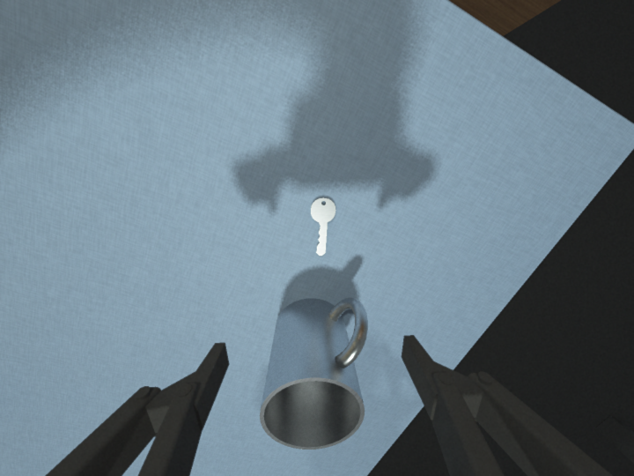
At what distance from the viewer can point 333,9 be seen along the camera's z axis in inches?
6.21

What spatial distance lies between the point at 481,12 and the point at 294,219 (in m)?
0.568

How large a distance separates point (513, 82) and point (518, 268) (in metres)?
0.172

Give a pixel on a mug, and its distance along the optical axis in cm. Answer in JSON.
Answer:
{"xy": [314, 359], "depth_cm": 16.4}

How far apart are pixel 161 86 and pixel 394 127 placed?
0.180m

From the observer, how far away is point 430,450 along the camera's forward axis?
1850 millimetres

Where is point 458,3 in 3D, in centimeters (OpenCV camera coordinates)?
(26.7, -44.3, 42.9)

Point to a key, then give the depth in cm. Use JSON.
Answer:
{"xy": [322, 219], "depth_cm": 20.4}

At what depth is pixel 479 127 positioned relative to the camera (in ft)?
0.615

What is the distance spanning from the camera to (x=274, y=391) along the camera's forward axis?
15.3 cm

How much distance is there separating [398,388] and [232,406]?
208 mm

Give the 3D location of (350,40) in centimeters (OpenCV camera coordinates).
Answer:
(2.5, -14.2, 16.4)

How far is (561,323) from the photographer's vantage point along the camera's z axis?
146.0cm

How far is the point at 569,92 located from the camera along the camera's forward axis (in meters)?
0.182

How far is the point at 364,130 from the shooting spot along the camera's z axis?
0.605 ft

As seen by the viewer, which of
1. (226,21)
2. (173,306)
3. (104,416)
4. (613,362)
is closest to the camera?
(226,21)

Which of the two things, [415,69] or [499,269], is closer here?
[415,69]

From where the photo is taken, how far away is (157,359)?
0.830 feet

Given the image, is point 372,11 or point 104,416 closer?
point 372,11
